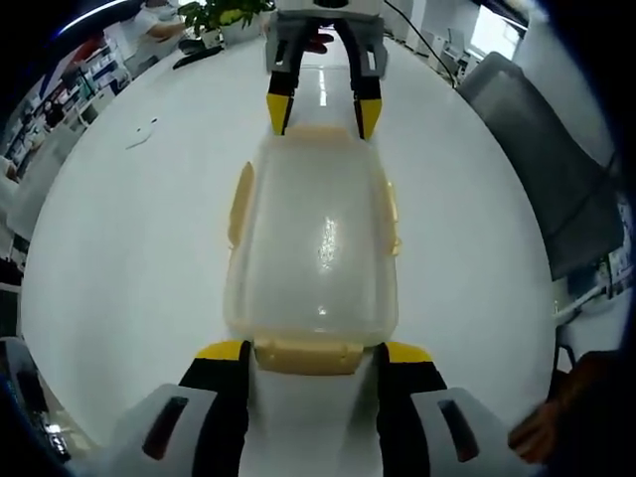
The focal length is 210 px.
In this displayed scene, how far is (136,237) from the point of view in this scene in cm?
14.9

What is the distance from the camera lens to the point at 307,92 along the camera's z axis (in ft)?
0.74

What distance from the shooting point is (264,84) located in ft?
0.79

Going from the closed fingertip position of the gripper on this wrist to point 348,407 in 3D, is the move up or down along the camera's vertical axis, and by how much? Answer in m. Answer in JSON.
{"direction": "down", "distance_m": 0.053}

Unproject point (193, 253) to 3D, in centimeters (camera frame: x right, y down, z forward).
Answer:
(-9.3, 0.5, 14.3)

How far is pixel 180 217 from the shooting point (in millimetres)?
156

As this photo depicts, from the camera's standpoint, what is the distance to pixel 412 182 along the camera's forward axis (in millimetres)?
169

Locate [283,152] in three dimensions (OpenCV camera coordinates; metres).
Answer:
(-0.028, -0.087, 0.179)

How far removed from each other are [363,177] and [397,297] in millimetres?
101

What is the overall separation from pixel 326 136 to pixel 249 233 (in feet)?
0.40

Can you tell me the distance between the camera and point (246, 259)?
0.464 ft

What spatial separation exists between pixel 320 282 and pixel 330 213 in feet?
0.17

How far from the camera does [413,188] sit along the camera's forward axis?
0.17 m

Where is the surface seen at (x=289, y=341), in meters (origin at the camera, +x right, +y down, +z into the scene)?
(-0.013, 0.052, 0.108)

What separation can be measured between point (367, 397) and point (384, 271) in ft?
0.28

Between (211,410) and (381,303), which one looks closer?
(211,410)

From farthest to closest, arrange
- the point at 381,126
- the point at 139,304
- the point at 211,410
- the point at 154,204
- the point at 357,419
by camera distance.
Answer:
the point at 381,126 → the point at 154,204 → the point at 139,304 → the point at 357,419 → the point at 211,410

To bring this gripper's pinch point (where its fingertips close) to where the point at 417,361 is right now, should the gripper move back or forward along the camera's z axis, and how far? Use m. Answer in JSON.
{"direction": "back", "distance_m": 0.048}

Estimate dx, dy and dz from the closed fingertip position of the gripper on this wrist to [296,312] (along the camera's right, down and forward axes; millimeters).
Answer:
(-8, -9, 4)

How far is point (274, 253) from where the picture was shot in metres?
0.14

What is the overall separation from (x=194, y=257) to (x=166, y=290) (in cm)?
3.6

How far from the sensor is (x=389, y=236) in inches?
5.74

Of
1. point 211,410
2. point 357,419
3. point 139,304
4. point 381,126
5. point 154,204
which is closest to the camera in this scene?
point 211,410

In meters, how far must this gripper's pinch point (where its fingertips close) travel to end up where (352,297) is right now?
0.03

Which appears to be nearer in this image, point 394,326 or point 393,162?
point 394,326

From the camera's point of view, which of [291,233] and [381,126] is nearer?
[291,233]

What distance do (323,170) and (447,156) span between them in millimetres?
150
